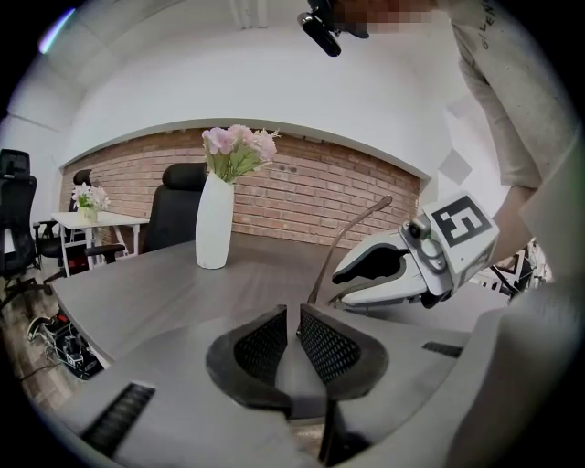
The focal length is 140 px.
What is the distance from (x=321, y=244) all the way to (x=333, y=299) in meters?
0.679

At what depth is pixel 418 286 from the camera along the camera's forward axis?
116 millimetres

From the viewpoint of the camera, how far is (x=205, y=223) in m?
0.239

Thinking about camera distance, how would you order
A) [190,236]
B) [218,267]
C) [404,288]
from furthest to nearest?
[190,236]
[218,267]
[404,288]

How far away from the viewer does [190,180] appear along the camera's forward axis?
664 millimetres

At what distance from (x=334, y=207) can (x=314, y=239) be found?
0.242 meters

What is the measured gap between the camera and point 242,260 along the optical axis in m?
0.357

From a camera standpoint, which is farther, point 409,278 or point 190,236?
point 190,236

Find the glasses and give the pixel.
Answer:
[341,234]

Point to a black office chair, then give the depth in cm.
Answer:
(174, 206), 65.8 cm

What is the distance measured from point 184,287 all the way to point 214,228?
12.2cm

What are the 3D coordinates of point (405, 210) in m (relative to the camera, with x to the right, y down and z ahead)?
(0.900, -0.180, 0.940)

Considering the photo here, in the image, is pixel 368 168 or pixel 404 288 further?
pixel 368 168

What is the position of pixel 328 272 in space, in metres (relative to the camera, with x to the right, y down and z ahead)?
(0.094, 0.110, 0.366)

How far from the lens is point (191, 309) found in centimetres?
13.4

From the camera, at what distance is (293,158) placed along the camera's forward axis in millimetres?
828

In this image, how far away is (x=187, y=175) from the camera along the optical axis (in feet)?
2.151

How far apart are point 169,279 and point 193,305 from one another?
9.0cm

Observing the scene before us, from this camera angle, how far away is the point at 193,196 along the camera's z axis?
2.238 ft
